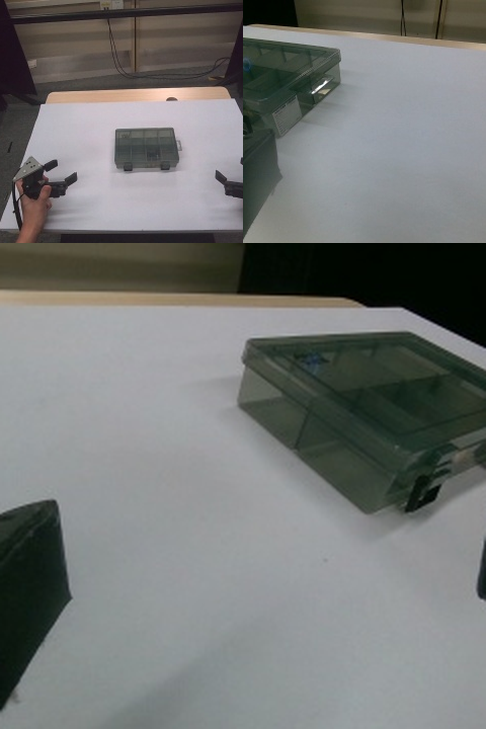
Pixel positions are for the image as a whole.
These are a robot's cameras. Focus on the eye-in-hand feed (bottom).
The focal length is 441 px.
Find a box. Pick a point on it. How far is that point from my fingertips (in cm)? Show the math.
Where the fingertips would meet: at (266, 515), depth ~ 11.4 cm
Box: at (390, 415), depth ~ 25.6 cm
Forward = object depth - fingertip depth = 25.6 - 11.4 = 14.2 cm
Right of the fingertips ~ 8.4 cm
Down from the fingertips ~ -4.8 cm
Straight-line distance = sqrt(forward**2 + right**2 + down**2) = sqrt(14.2**2 + 8.4**2 + (-4.8)**2) = 17.2 cm
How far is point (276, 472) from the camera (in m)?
0.26
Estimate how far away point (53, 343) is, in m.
0.33
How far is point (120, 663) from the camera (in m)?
0.15
